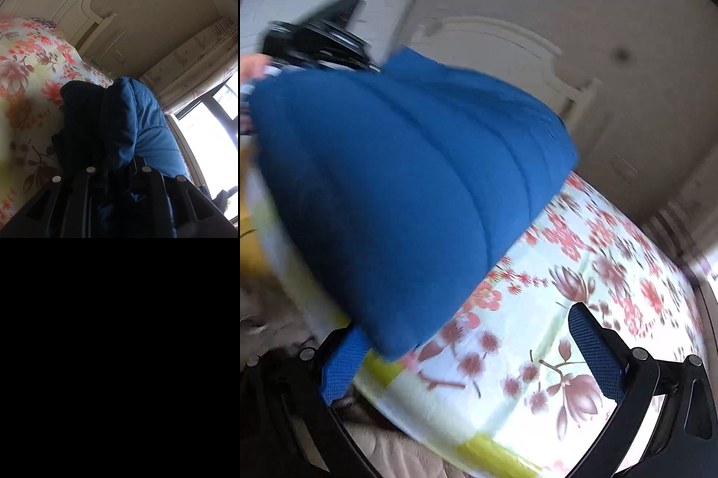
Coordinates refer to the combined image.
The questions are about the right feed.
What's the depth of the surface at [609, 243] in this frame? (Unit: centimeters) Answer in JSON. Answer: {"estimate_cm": 35.5}
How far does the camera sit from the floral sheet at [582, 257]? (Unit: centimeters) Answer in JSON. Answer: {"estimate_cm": 29.9}
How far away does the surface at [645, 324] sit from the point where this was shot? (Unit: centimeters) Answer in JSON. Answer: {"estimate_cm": 25.5}
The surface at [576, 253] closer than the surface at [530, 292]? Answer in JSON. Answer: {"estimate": false}
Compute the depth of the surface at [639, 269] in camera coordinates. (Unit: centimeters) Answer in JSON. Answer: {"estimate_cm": 34.4}
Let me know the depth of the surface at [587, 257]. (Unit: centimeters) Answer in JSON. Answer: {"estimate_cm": 30.4}
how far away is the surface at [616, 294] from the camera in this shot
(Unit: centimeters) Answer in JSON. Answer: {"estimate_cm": 27.2}
